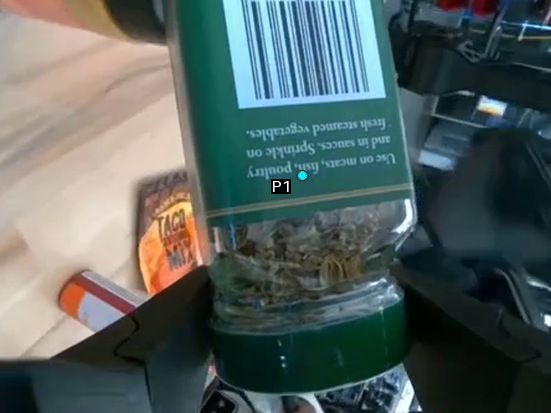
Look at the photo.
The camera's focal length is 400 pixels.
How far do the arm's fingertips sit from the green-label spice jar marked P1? 4.2 centimeters.
